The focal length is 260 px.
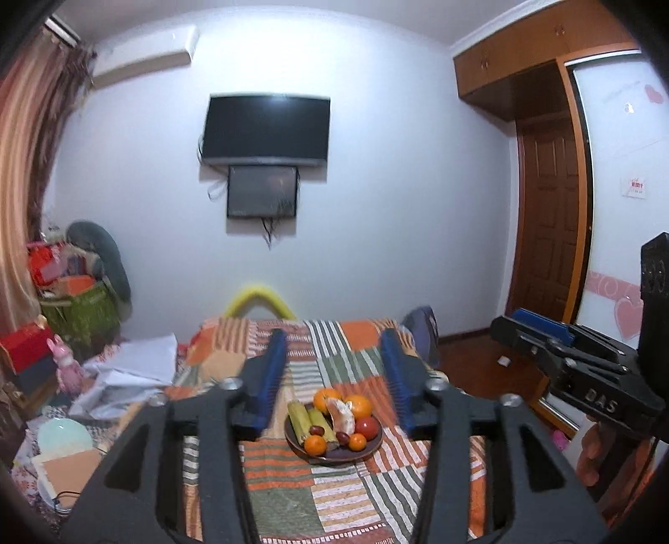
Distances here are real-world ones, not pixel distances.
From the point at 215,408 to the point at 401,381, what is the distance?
60 millimetres

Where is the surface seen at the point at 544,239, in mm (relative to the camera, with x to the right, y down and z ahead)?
(1678, -247, 1549)

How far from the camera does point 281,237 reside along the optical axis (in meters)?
1.471

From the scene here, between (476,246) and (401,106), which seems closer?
(401,106)

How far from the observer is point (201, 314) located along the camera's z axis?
4.700 ft

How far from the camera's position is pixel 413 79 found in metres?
1.443

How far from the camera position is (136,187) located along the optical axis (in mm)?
1162

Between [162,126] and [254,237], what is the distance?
0.967 meters

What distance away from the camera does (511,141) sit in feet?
5.665

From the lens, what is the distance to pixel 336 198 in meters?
1.503

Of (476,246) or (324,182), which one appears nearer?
(324,182)

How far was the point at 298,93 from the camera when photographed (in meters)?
1.303

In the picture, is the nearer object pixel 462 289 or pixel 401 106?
pixel 401 106

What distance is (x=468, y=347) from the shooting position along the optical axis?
1.882 m

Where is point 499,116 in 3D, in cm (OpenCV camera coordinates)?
(148.5, -138.9, 167.6)

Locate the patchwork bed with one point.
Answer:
(356,494)

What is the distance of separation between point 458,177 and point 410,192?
46.4 centimetres

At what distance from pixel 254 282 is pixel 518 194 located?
2244 mm

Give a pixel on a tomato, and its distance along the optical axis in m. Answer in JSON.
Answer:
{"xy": [368, 427], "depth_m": 0.413}
